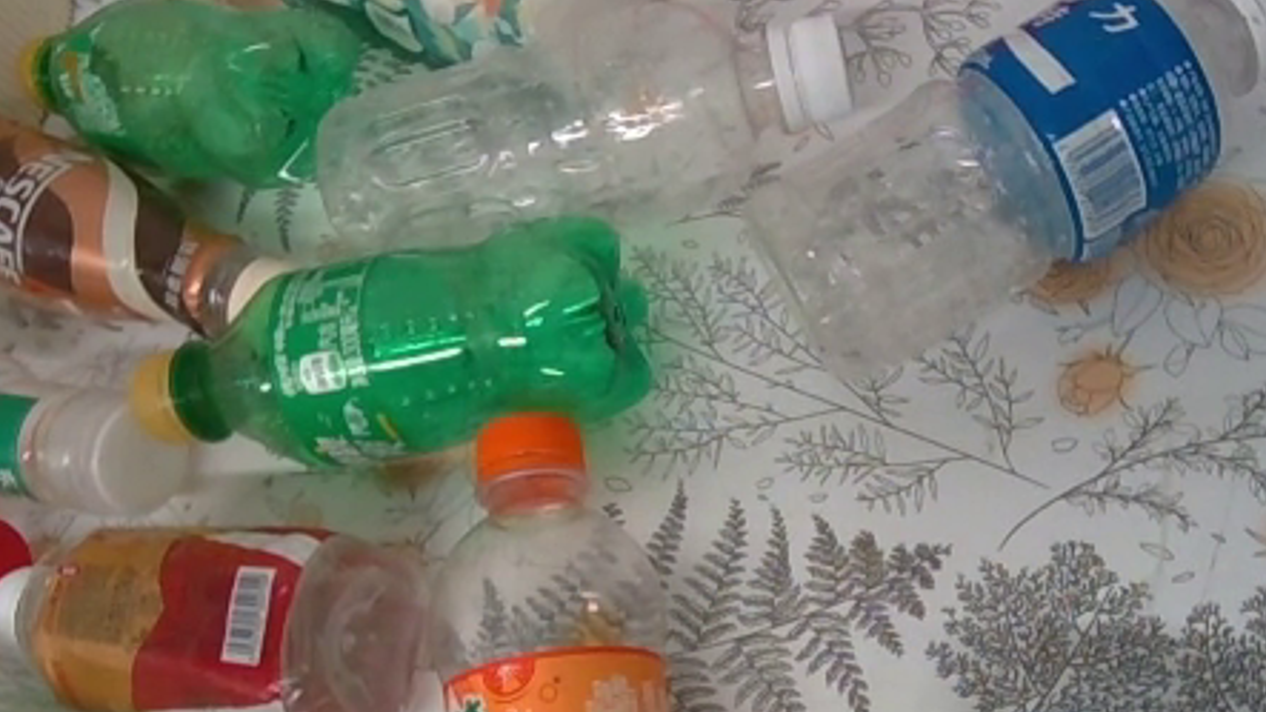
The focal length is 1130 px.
Given a 0.1 meters finger opening, is the green bottle near (x=372, y=358) too wide?
No.
is the blue-labelled bottle near (x=1021, y=164) left or right of the green bottle near (x=372, y=358) in this picture?
Right.
I need the image direction: is the blue-labelled bottle near (x=1021, y=164) up or down from the green bottle near (x=372, y=358) in this shot?
Up.
